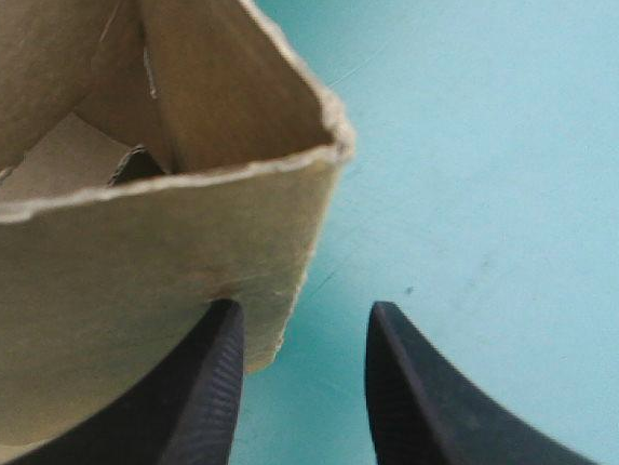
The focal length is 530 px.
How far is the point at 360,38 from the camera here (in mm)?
268

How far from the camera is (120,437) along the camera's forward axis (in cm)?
6.9

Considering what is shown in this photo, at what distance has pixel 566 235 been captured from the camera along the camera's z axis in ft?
0.83

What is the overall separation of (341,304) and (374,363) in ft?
0.46

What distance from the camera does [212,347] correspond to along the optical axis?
96 millimetres

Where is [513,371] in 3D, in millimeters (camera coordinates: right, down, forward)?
(90, 61, 245)

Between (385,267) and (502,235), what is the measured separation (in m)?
0.06

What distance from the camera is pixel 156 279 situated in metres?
0.10

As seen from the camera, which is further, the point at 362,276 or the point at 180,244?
the point at 362,276

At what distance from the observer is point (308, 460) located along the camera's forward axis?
24.3 centimetres

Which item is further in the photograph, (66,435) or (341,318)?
(341,318)

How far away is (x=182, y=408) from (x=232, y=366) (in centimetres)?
3.0

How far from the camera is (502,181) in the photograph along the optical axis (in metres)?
0.26

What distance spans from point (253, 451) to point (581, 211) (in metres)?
0.19

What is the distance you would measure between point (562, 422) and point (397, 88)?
0.555 feet

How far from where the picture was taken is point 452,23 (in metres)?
0.27

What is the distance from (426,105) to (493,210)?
0.06m

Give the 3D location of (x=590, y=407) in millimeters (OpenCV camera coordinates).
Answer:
(122, 76, 243)

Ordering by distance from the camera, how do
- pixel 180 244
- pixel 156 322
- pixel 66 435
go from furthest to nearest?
pixel 156 322 > pixel 180 244 > pixel 66 435

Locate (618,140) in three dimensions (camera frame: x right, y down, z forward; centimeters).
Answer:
(14.7, -4.4, 25.7)

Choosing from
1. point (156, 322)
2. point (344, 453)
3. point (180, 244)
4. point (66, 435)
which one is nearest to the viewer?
point (66, 435)

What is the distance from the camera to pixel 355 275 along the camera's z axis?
25.3 centimetres
